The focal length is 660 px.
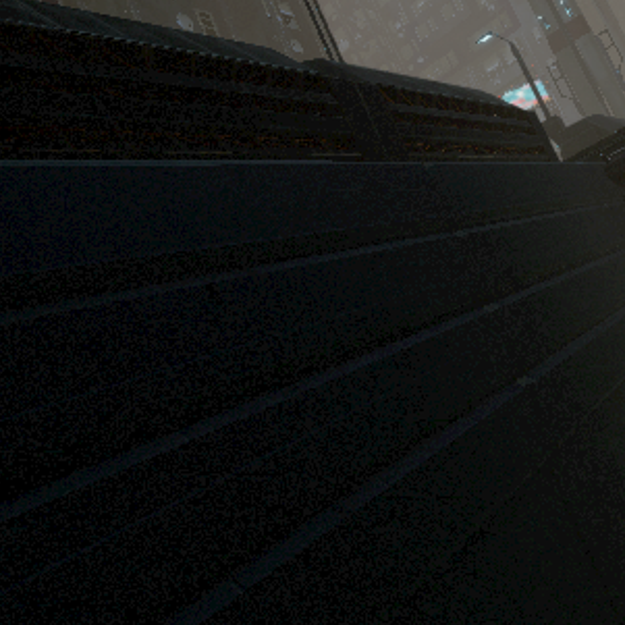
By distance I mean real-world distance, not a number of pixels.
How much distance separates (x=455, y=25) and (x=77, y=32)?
5568cm

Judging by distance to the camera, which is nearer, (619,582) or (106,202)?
(106,202)

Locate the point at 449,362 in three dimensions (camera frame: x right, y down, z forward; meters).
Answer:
(1.37, 0.46, 6.51)

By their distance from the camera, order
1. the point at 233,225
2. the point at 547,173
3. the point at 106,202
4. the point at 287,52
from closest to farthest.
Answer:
the point at 106,202
the point at 233,225
the point at 547,173
the point at 287,52

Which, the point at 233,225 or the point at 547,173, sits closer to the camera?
the point at 233,225

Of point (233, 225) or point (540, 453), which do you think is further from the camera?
point (540, 453)

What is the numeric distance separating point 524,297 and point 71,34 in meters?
5.70

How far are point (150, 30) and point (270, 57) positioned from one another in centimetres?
151

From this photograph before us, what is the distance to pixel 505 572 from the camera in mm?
6294

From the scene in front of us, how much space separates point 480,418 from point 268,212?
2.91 m

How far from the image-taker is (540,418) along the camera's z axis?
748 centimetres

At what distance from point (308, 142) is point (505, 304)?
2996 mm

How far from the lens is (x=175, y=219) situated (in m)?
4.89

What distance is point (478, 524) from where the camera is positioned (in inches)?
237

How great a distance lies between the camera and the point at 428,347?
637cm

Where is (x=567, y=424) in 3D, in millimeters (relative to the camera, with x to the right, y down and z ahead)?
(3011, 1286, 7665)

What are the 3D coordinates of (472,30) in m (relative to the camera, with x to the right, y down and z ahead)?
(14.22, -25.21, 54.86)

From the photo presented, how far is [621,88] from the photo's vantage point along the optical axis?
3061 centimetres

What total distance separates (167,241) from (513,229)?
540 centimetres

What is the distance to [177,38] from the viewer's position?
6757 millimetres

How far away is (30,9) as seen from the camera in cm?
573

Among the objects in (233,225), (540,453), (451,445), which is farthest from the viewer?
(540,453)

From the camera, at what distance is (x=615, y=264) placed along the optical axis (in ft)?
35.9
